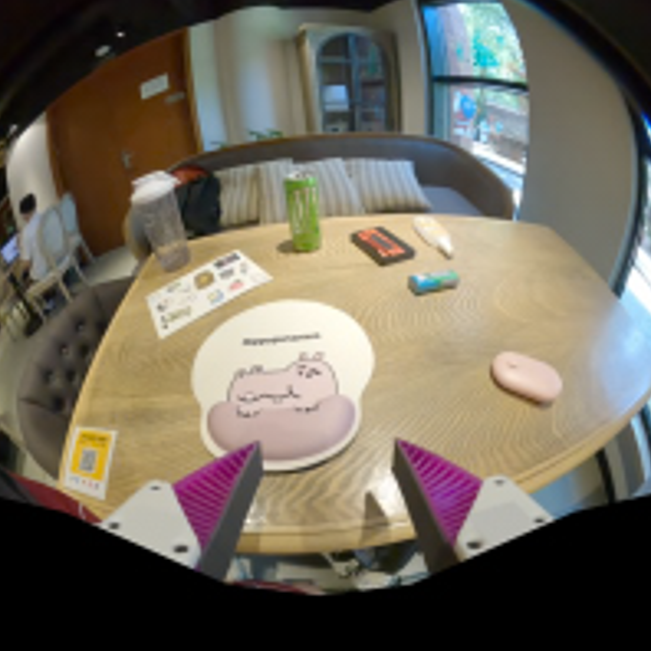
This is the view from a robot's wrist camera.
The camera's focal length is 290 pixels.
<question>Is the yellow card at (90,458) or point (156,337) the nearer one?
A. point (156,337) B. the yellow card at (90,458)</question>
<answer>B.</answer>
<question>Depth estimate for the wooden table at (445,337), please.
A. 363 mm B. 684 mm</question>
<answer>A.</answer>
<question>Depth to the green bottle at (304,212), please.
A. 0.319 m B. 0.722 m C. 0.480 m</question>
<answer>C.</answer>
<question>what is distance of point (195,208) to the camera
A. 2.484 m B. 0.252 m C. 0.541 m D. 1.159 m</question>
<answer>D.</answer>
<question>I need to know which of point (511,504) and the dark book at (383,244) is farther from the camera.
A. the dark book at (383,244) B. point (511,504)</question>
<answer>A.</answer>
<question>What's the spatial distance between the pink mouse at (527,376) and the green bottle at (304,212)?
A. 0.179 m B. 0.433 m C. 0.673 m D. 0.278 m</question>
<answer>B.</answer>
